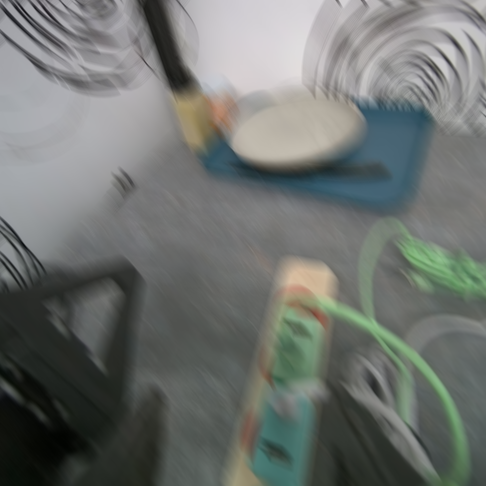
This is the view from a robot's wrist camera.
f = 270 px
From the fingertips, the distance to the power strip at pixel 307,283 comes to 16 centimetres.
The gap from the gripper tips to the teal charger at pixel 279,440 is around 6 centimetres.
